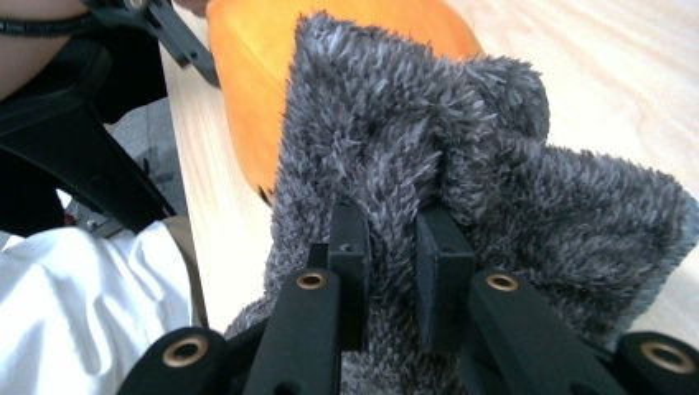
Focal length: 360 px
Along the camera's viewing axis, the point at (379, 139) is 8.0 centimeters out.
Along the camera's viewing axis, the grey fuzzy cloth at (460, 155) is 8.0 centimeters out.
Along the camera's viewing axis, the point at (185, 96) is 32.4 centimeters out.
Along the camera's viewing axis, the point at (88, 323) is 26.9 centimeters out.
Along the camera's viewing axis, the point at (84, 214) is 134.4 centimeters out.
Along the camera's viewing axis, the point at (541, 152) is 8.8 centimeters out.
